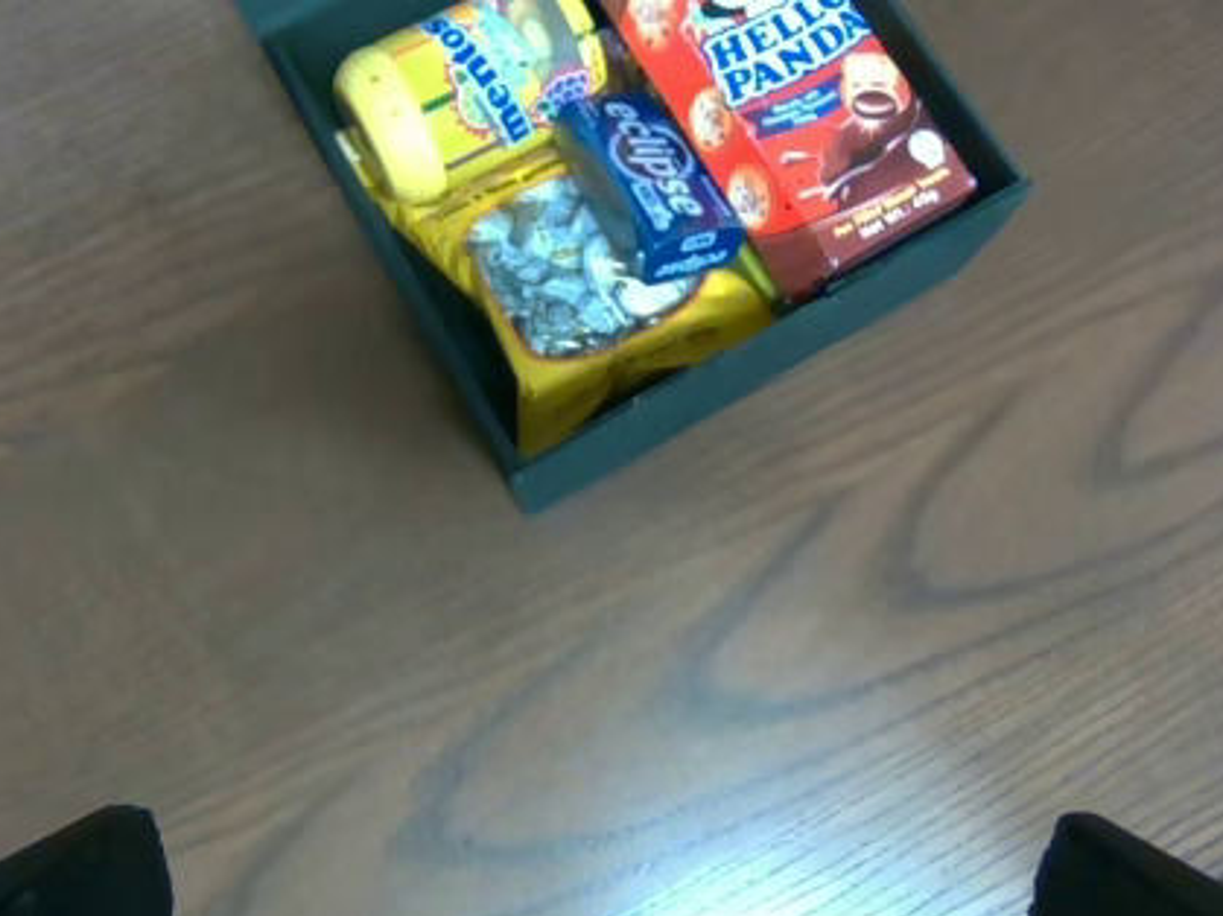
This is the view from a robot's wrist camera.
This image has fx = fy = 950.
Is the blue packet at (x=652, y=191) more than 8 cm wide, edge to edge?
nope
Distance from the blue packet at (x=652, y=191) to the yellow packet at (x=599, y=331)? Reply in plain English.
The actual distance between the yellow packet at (x=599, y=331) and the blue packet at (x=652, y=191) is close to 5.2 cm.
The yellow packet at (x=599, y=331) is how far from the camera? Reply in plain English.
Relative to the camera, the yellow packet at (x=599, y=331) sits at a depth of 34.3 cm.
